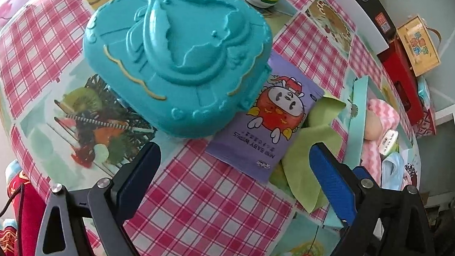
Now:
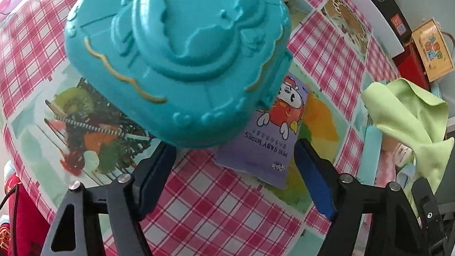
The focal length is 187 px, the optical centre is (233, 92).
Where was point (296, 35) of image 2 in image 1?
[281, 36]
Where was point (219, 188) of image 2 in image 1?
[216, 173]
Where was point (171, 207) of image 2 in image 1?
[174, 191]
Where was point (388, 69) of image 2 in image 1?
[372, 65]
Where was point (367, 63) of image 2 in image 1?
[350, 60]
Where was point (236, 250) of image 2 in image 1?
[235, 232]
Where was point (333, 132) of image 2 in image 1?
hidden
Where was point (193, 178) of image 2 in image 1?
[193, 164]
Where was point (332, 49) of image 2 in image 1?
[315, 47]
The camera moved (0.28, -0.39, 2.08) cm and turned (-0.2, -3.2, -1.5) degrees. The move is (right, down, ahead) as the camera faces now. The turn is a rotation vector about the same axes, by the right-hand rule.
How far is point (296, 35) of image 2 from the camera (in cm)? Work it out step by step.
Match in image 1: (281, 36)
Lens distortion: small
With the camera's turn undone = (281, 36) rotated by (0.2, 3.2, 1.5) degrees = (294, 36)
Parallax in x = 294 - 296 = -2 px, too small to triangulate
Depth ≈ 20.3 cm
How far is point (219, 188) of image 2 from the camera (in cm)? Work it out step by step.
Match in image 1: (216, 173)
Lens distortion: too large to triangulate
Depth ≈ 12.1 cm
